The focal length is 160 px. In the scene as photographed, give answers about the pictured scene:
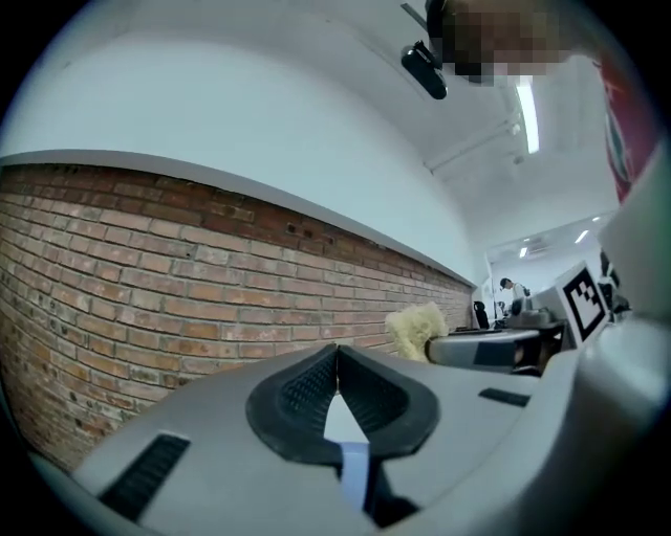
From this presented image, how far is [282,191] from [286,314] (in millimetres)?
439

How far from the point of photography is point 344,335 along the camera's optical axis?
2.230ft

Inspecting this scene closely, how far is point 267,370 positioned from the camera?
0.068 metres

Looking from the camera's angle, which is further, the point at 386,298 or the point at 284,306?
the point at 386,298

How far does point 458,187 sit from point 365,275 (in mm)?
3017

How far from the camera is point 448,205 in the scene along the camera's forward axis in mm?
1873

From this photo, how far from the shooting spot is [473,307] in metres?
2.274

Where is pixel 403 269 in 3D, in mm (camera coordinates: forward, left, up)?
(1058, -480, -6)

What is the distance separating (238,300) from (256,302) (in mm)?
60

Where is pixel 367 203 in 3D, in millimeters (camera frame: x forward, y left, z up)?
(741, -163, 322)

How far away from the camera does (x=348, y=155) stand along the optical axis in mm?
751

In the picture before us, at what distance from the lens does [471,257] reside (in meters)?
2.260

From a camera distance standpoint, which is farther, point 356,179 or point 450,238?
point 450,238

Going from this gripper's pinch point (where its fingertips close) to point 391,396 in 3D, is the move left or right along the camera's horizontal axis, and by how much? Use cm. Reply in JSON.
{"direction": "right", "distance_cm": 1.7}

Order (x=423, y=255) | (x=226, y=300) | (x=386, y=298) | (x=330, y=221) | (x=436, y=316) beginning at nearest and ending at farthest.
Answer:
(x=436, y=316) < (x=226, y=300) < (x=330, y=221) < (x=386, y=298) < (x=423, y=255)

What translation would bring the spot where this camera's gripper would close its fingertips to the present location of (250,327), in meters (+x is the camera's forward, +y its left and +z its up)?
(0.367, 0.290, -0.143)

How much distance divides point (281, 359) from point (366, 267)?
794 mm

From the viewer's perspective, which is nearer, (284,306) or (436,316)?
(436,316)

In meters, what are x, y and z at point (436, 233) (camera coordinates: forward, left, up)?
(1.273, -0.923, 0.315)

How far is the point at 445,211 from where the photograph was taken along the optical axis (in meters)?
1.666

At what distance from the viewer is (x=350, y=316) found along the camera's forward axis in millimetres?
720

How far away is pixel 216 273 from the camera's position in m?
0.450

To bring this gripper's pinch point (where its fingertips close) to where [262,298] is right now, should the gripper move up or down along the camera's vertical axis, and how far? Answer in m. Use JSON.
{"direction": "down", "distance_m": 0.052}

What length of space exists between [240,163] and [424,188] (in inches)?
62.81

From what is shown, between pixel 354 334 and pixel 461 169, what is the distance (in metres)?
3.037

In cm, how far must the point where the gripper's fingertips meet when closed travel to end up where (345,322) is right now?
61.9

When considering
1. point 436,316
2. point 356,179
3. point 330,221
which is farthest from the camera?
point 356,179
